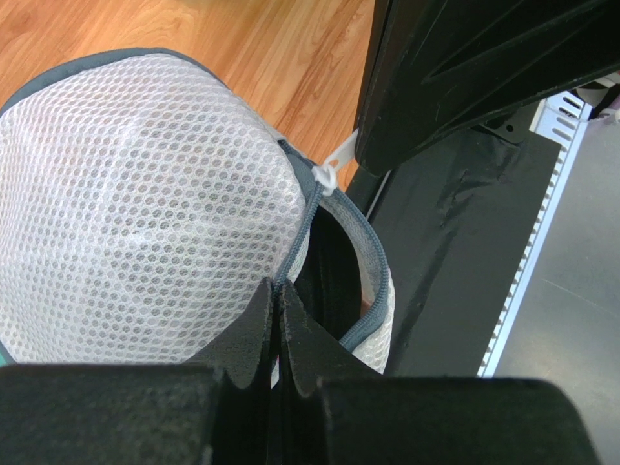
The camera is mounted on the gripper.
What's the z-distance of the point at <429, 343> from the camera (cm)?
Somewhere near 30.4 centimetres.

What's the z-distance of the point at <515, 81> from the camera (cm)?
Somewhere near 12.1 centimetres.

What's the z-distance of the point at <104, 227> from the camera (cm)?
Somewhere near 13.9 centimetres.

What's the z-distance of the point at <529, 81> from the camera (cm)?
Somewhere near 11.9 centimetres.

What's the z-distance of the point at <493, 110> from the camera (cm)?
Somewhere near 12.5 centimetres.

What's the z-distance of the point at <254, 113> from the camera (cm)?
Somewhere near 15.7 centimetres.

